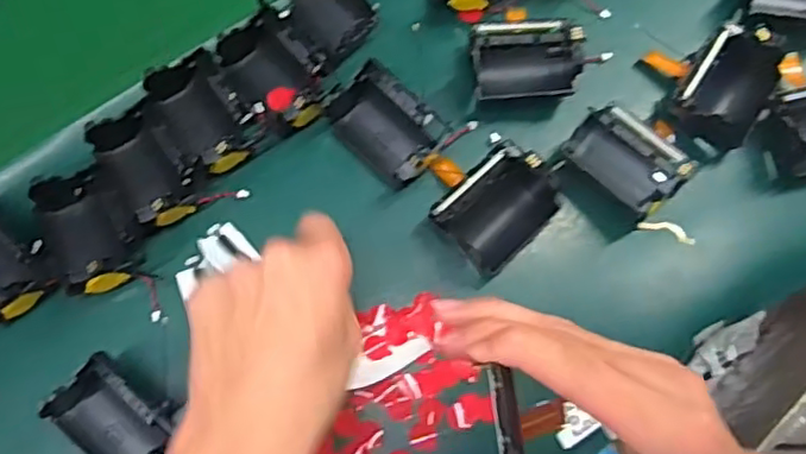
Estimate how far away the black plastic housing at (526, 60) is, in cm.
46.5
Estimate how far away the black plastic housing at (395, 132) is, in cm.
45.2
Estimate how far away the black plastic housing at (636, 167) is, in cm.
45.3
